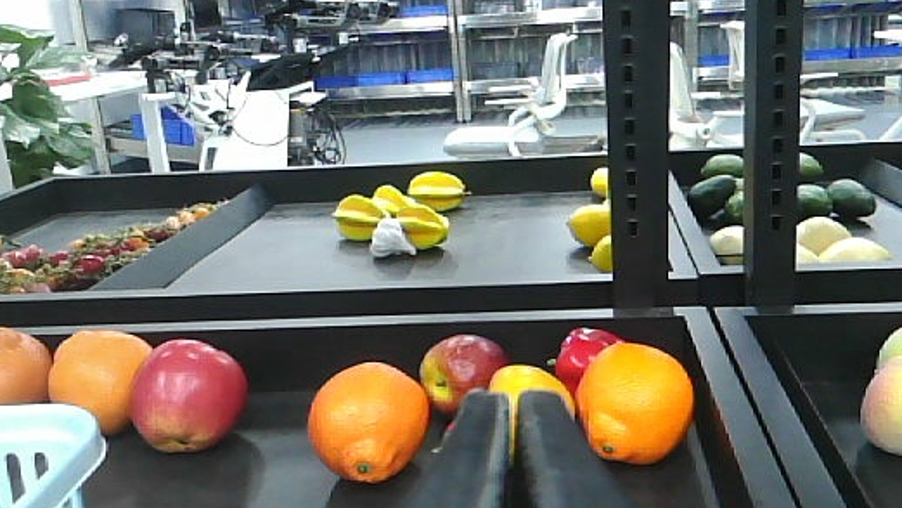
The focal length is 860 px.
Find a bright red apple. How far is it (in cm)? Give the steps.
Position in the image: (189, 392)
Endpoints: (188, 340), (188, 451)
Size in the image = 451 - 340 = 111 px
Actual size ≈ 9.3 cm
Distance from the camera = focal length × actual size / size in the image = 860 × 9.3 / 111 = 72.1 cm
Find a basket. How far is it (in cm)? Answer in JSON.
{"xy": [26, 456], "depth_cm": 49.1}
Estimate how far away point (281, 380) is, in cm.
85.3
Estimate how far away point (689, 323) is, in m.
0.784
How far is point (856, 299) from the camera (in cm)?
89.2
